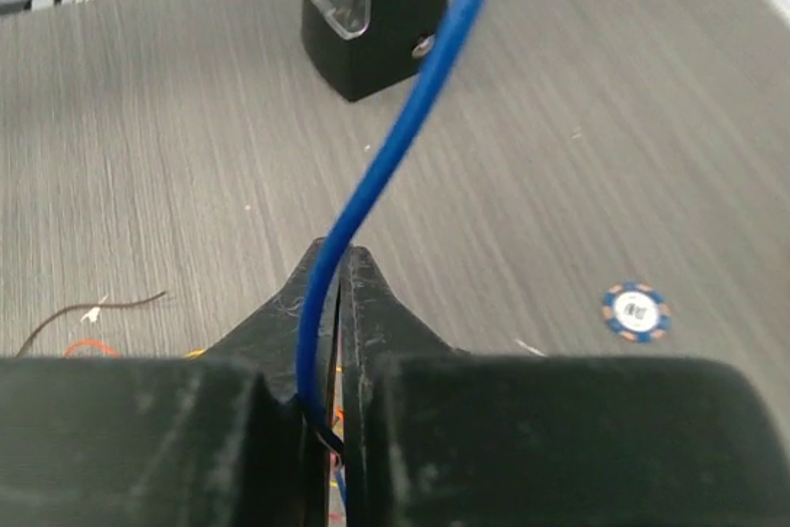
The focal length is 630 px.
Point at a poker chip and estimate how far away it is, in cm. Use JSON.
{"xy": [636, 310], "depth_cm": 40.9}
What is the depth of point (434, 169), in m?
0.476
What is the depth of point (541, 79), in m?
0.516
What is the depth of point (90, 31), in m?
0.569
